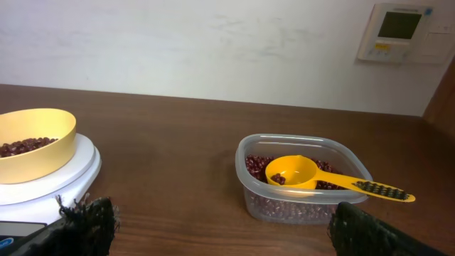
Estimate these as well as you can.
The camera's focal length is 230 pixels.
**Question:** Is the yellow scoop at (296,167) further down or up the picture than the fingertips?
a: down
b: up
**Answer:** b: up

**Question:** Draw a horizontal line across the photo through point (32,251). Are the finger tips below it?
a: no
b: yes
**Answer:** a: no

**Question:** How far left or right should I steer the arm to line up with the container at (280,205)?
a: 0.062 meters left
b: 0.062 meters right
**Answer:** b: 0.062 meters right

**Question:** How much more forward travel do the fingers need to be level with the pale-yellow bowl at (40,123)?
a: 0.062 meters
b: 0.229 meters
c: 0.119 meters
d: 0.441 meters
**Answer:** b: 0.229 meters

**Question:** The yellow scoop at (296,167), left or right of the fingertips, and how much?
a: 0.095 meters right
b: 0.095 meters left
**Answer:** a: 0.095 meters right

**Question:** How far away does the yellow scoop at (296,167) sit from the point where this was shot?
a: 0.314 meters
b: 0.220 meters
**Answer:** a: 0.314 meters

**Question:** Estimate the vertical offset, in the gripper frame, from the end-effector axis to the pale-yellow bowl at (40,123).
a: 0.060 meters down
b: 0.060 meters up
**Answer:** a: 0.060 meters down

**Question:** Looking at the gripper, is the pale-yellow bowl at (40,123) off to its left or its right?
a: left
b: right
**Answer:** a: left

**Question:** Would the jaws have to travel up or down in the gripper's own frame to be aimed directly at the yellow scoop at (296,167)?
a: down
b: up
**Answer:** a: down

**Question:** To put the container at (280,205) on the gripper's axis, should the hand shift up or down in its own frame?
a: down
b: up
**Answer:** a: down

